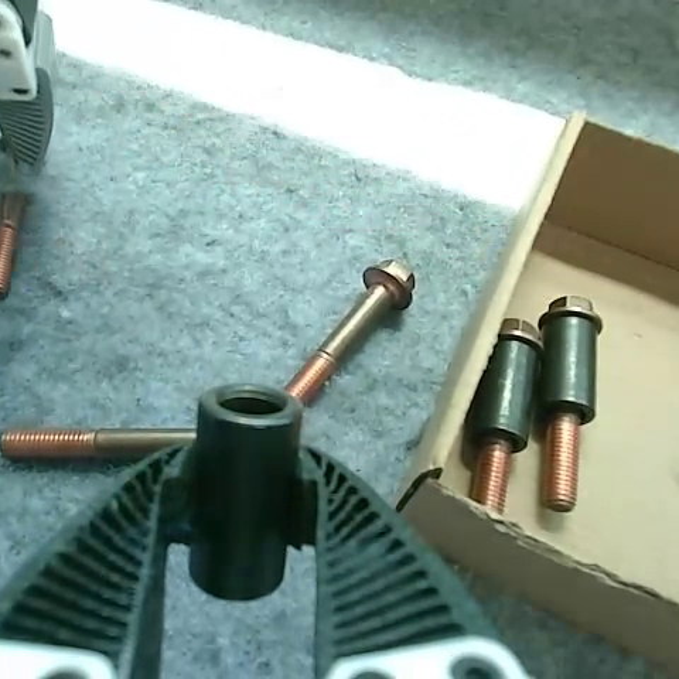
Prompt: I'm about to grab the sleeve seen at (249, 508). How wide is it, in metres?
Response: Looks like 0.022 metres.

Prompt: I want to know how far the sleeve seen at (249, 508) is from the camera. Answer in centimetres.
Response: Close to 11.6 centimetres.

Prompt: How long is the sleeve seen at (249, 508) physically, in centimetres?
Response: It's 4.1 centimetres long.

